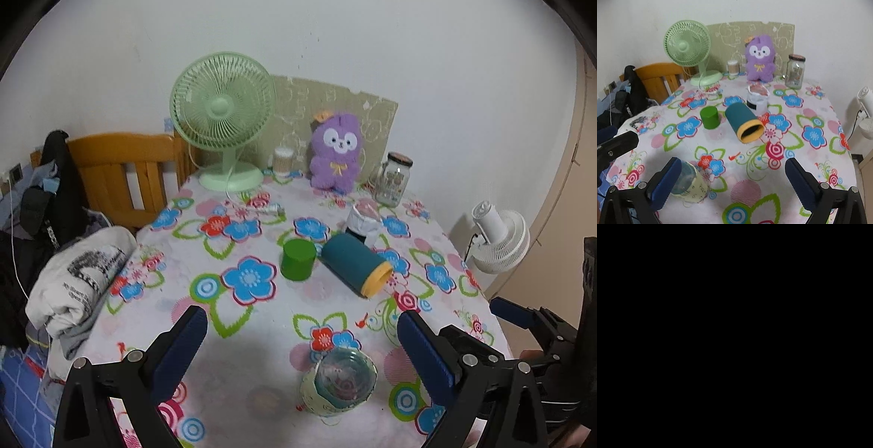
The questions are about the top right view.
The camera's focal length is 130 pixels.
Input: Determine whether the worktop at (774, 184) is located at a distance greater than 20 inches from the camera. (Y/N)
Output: N
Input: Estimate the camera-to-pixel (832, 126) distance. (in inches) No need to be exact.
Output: 12 inches
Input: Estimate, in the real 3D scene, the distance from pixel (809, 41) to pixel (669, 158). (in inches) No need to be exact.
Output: 29 inches
